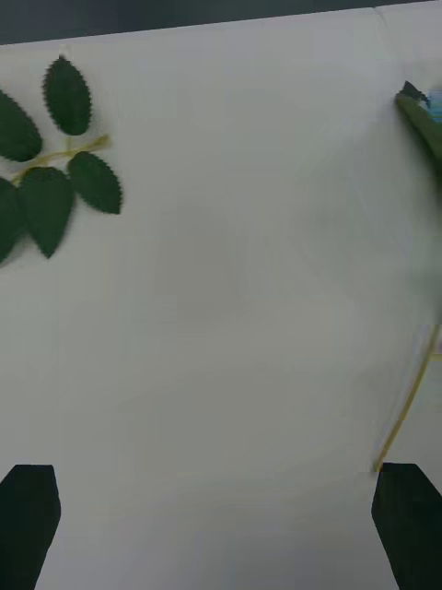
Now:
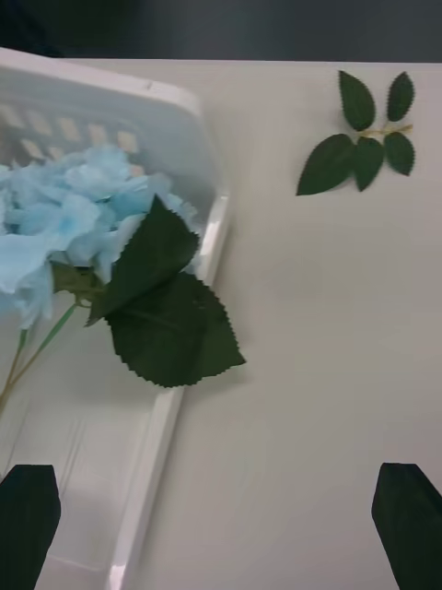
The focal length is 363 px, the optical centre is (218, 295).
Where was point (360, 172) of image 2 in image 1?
[39, 228]
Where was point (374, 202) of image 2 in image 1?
[73, 268]
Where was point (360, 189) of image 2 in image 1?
[46, 254]
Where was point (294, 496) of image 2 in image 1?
out of view
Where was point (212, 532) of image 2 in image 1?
out of view
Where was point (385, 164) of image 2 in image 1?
[80, 202]
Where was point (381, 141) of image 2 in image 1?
[64, 169]
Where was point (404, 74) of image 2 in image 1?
[62, 59]
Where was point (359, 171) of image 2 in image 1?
[37, 227]
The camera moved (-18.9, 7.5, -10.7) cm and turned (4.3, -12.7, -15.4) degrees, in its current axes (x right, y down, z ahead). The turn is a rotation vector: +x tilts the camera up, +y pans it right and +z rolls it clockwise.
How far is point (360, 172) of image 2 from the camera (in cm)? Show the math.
Same point in image 1: (39, 228)
Lens distortion: small
Corrected for the turn = (39, 228) rotated by (-4.3, 12.7, 15.4) degrees = (149, 229)
Parallax in x = 149 − 360 = -211 px
Pixels from centre = 149 − 218 = -69 px
Depth = (focal length × move right − pixels from centre × move ahead) / parallax = (363 × (-18.9) − (-69) × (-10.7)) / (-211) = (-6860.7 − 738.3) / (-211) = -7599 / (-211) = 36.0 cm
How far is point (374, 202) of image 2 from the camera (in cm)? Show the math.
Same point in image 1: (73, 268)
Lens distortion: small
Corrected for the turn = (73, 268) rotated by (-4.3, 12.7, 15.4) degrees = (168, 271)
Parallax in x = 168 − 374 = -206 px
Pixels from centre = 168 − 218 = -50 px
Depth = (focal length × move right − pixels from centre × move ahead) / parallax = (363 × (-18.9) − (-50) × (-10.7)) / (-206) = (-6860.7 − 535) / (-206) = -7395.7 / (-206) = 35.9 cm
